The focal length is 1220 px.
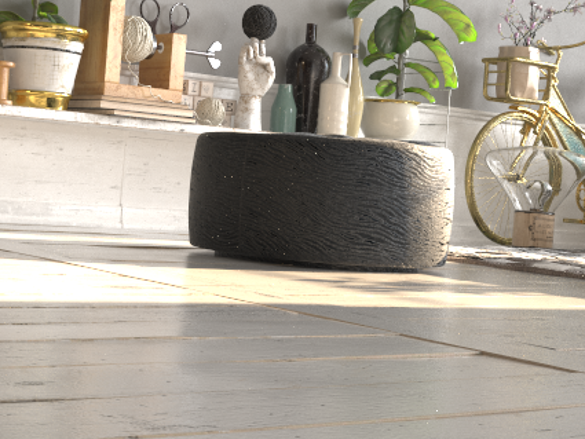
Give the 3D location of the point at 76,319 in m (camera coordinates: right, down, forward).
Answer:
(-0.31, 0.14, 1.72)

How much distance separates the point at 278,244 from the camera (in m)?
3.13

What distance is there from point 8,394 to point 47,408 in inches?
2.3

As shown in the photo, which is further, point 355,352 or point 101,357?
point 355,352

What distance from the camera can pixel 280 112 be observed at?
15.3 feet

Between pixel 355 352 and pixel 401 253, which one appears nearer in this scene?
pixel 355 352

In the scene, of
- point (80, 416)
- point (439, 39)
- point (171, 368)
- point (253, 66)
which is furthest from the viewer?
point (439, 39)

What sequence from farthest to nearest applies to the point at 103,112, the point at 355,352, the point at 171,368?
the point at 103,112 > the point at 355,352 > the point at 171,368

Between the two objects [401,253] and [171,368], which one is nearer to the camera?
[171,368]

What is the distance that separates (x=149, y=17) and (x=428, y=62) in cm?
148

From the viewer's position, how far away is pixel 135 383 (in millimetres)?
1262

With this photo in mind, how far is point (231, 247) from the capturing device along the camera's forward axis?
3.19 meters

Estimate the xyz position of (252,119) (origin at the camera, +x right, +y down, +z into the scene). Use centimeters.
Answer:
(-15, -37, 454)

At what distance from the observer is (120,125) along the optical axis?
404 cm

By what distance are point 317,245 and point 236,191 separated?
257 millimetres

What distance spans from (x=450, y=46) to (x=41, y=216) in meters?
2.18

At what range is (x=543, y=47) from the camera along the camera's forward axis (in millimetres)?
5709

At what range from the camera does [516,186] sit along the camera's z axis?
5.18 m

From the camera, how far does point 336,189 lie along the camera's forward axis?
3101mm

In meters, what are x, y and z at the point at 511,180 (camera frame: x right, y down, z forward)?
(0.90, -0.16, 5.18)

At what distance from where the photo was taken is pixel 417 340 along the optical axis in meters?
1.84

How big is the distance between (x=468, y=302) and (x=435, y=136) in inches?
117

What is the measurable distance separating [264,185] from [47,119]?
3.43 ft
